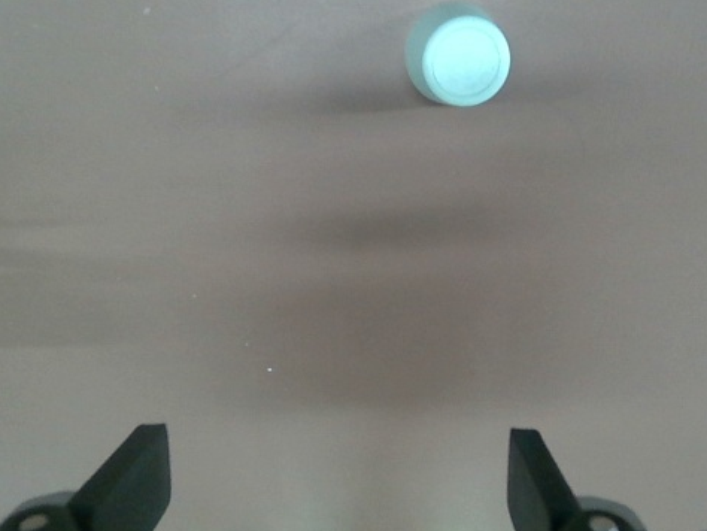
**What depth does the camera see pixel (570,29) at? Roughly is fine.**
421 millimetres

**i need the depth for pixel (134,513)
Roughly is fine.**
135 millimetres

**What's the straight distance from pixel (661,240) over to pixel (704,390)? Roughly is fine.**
173 millimetres

